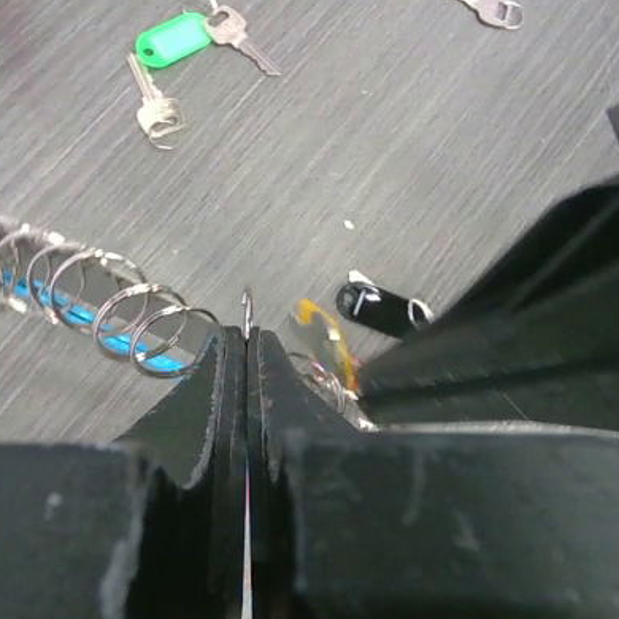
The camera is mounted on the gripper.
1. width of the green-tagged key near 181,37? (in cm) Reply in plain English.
The green-tagged key near 181,37 measures 2.3 cm across.
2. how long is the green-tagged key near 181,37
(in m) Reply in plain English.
The object referred to as the green-tagged key near 181,37 is roughly 0.044 m long.
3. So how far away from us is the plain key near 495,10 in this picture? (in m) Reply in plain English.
Measured from the camera, the plain key near 495,10 is 0.389 m away.
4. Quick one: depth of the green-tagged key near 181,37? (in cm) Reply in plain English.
From where the picture was taken, the green-tagged key near 181,37 is about 35.3 cm away.
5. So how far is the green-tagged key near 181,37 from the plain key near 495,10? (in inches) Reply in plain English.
Taking depth into account, the green-tagged key near 181,37 and the plain key near 495,10 are 7.8 in apart.
